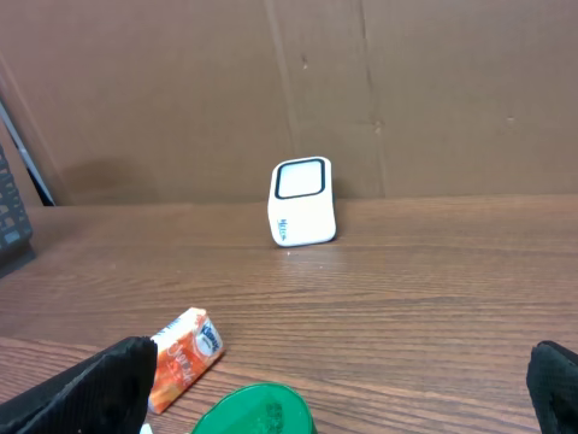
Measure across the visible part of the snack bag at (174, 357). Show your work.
Physical span ~ 5.3 cm
Edges: (154, 336), (195, 379)
Span in the image = sqrt((195 - 154)**2 + (379 - 336)**2) = 59 px
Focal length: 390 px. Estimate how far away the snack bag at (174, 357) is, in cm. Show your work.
Distance from the camera = focal length * physical span / span in the image = 390 * 5.3 / 59 = 35.0 cm
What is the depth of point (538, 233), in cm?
47.7
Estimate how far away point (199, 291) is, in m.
0.48
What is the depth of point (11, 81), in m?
0.82
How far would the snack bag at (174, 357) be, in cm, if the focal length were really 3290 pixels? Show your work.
Distance from the camera = focal length * physical span / span in the image = 3290 * 5.3 / 59 = 295.5 cm
